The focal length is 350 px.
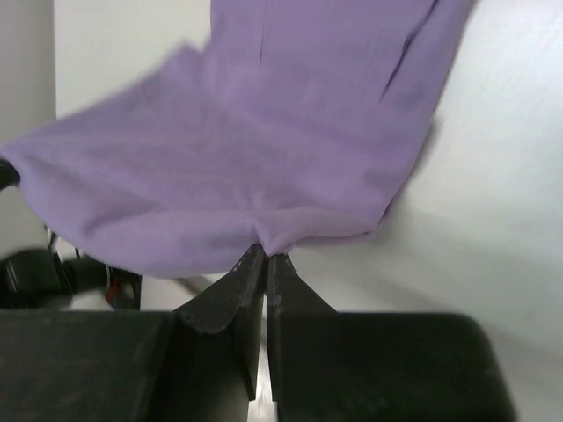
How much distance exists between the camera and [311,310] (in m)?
0.080

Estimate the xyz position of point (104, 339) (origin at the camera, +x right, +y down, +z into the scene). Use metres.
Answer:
(-0.017, 0.012, 0.033)

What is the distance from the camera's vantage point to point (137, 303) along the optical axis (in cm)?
50.6

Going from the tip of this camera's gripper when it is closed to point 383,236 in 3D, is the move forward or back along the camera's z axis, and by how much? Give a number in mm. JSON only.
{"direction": "forward", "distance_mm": 102}

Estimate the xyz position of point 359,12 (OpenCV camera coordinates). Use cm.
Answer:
(5.3, -13.9, 23.4)

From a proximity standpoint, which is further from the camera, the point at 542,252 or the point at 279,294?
the point at 542,252

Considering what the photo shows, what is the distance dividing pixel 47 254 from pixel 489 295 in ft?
1.732

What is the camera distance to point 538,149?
7.38 inches

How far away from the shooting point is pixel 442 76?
210 millimetres

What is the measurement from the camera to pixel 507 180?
0.199m

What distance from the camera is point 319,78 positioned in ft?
0.842

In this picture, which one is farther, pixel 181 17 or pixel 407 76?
pixel 181 17

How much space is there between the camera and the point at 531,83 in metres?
0.186

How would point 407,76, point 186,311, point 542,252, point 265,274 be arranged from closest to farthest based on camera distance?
1. point 186,311
2. point 265,274
3. point 542,252
4. point 407,76

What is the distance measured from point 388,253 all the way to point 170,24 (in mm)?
344

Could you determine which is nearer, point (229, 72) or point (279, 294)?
point (279, 294)

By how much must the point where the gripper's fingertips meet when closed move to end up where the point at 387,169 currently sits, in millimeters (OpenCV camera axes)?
(78, -49, 84)

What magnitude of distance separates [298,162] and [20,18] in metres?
0.637

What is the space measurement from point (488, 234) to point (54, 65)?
733mm

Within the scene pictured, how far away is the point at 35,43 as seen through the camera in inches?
23.98

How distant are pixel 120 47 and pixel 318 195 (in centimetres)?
38.5

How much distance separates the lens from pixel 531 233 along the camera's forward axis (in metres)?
0.194

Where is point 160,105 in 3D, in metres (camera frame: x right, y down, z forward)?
(-0.114, -0.104, 0.324)

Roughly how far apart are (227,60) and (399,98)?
169 mm

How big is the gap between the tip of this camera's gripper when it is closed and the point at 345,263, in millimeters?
140

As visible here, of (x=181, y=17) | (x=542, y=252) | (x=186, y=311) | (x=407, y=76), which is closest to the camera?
(x=186, y=311)

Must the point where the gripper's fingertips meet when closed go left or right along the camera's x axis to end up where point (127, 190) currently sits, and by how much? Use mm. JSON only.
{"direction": "left", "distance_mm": 99}
